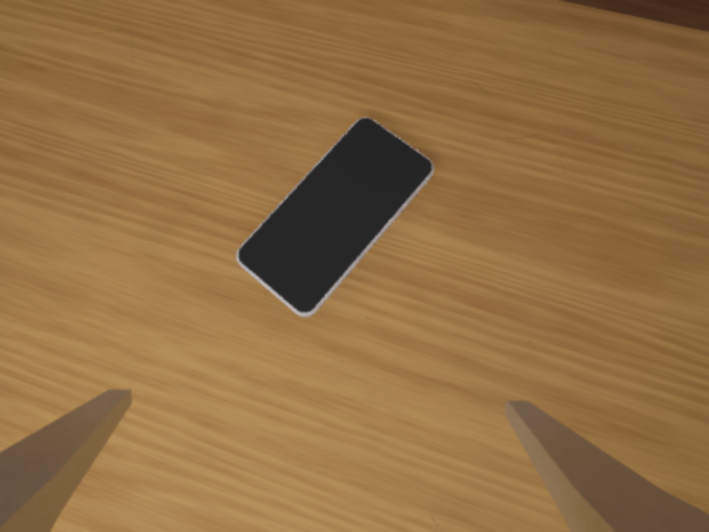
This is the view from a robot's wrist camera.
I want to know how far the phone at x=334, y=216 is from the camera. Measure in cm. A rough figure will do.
Roughly 33 cm

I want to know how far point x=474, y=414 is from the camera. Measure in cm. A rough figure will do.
Roughly 30 cm

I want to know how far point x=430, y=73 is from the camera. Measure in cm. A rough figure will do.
Roughly 37 cm

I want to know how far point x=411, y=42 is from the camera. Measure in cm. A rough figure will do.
Roughly 38 cm

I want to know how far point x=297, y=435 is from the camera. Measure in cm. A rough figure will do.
Roughly 29 cm

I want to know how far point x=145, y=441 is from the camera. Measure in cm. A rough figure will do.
Roughly 29 cm

